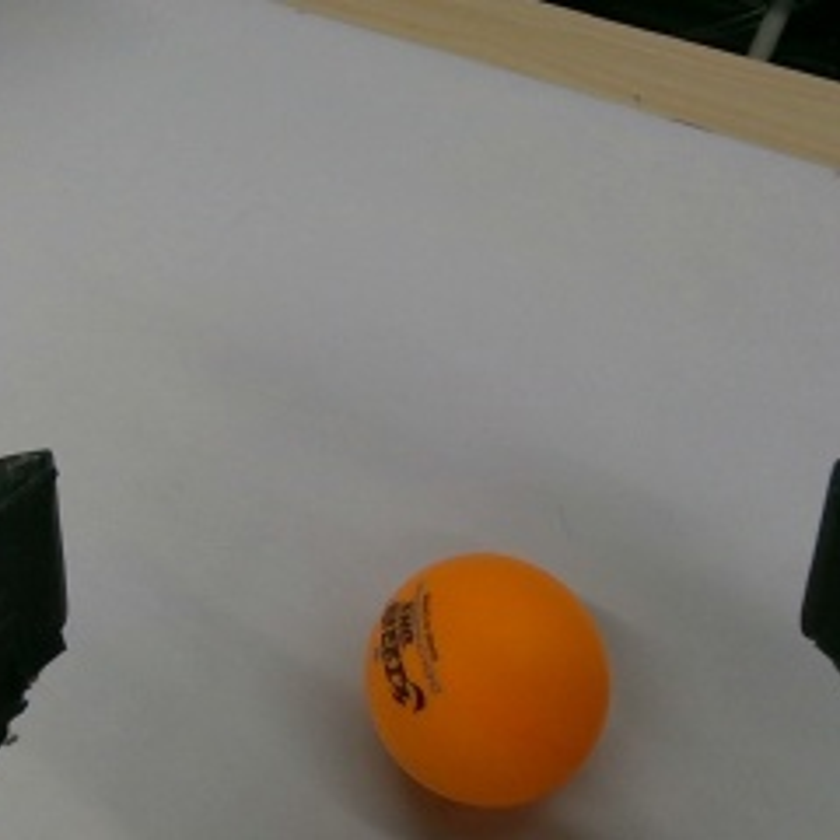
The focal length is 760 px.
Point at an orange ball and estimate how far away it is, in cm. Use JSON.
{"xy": [488, 677], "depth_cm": 11.2}
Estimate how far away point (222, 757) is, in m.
0.14
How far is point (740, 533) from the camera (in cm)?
16.4
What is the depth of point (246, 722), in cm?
14.1
